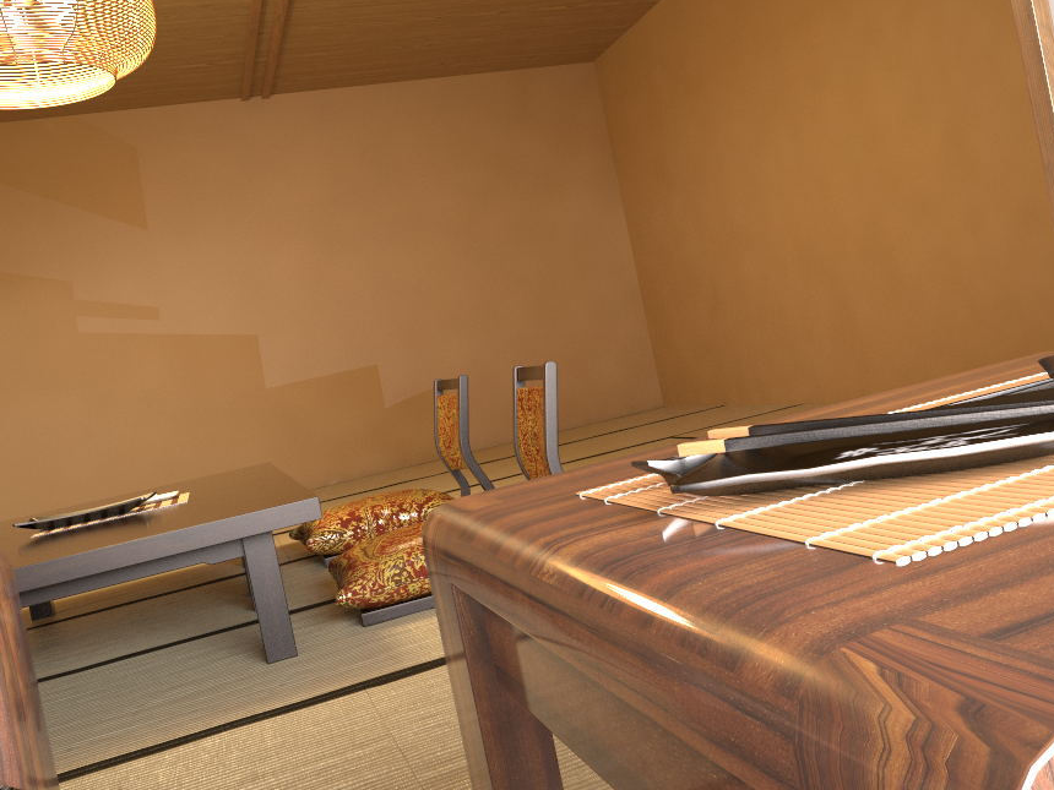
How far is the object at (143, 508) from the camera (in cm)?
318.6
